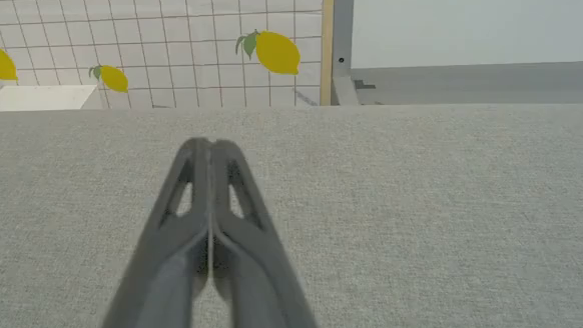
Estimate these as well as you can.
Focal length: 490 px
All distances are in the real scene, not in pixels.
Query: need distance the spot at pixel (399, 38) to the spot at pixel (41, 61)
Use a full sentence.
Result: The spot at pixel (399, 38) and the spot at pixel (41, 61) are 77 cm apart.
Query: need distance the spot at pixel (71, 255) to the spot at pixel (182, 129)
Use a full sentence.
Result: The spot at pixel (71, 255) and the spot at pixel (182, 129) are 16 cm apart.
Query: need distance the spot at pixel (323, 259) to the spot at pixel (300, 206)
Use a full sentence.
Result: The spot at pixel (323, 259) and the spot at pixel (300, 206) are 5 cm apart.
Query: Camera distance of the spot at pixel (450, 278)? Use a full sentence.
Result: The spot at pixel (450, 278) is at a depth of 29 cm.
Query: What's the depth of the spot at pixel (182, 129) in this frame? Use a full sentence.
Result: Looking through the camera, the spot at pixel (182, 129) is about 42 cm away.
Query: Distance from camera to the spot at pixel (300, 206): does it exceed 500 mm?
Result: No.
